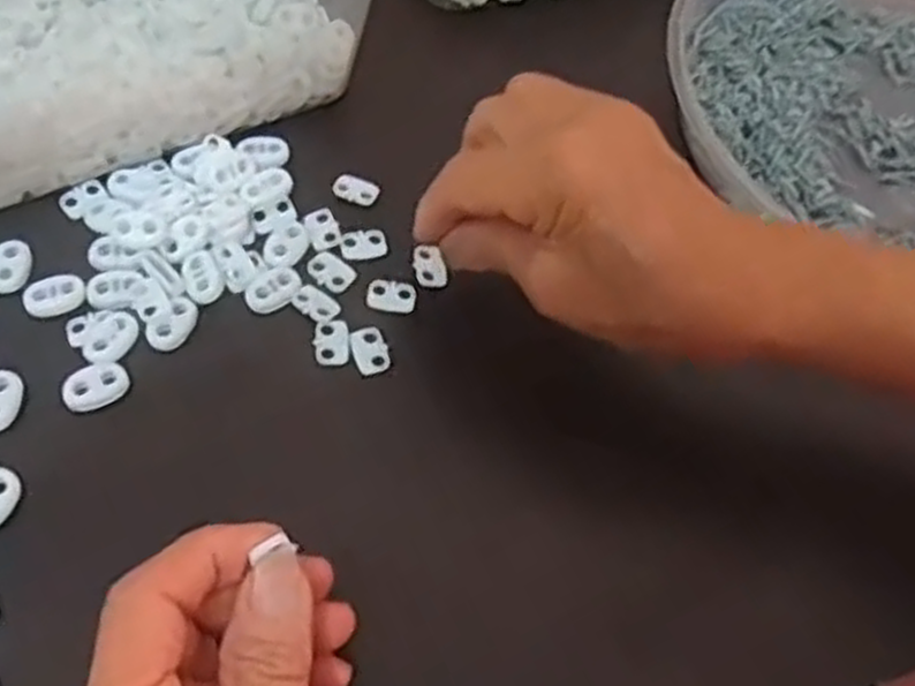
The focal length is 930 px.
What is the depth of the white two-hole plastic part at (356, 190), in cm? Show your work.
Opposite edges: (334, 182), (378, 198)
Actual size ≈ 2.0 cm
Apparent size = √((378 − 334)² + (198 − 182)²) = 47 px
Distance = focal length × actual size ÷ apparent size = 930 × 2.0 ÷ 47 = 39.6 cm
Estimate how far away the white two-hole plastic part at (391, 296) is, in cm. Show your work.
Opposite edges: (366, 293), (416, 300)
Actual size ≈ 2.0 cm
Apparent size = √((416 − 366)² + (300 − 293)²) = 50 px
Distance = focal length × actual size ÷ apparent size = 930 × 2.0 ÷ 50 = 37.2 cm
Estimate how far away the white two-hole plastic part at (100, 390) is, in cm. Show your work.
Opposite edges: (62, 399), (128, 374)
Actual size ≈ 2.5 cm
Apparent size = √((128 − 62)² + (399 − 374)²) = 71 px
Distance = focal length × actual size ÷ apparent size = 930 × 2.5 ÷ 71 = 32.7 cm
